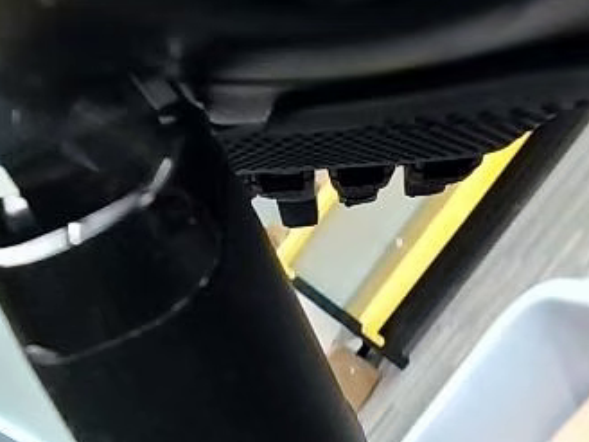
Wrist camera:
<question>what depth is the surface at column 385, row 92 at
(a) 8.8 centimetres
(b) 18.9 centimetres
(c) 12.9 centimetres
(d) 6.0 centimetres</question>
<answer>d</answer>
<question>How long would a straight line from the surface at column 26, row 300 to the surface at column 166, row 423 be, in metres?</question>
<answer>0.020 metres.</answer>
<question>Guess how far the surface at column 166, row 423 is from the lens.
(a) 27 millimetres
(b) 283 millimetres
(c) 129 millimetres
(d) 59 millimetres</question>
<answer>d</answer>
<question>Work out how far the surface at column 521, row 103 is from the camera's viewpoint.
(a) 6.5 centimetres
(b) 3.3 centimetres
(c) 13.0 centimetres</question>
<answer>a</answer>
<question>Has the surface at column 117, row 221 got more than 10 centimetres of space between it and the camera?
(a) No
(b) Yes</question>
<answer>a</answer>
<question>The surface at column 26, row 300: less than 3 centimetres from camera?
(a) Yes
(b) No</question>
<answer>b</answer>
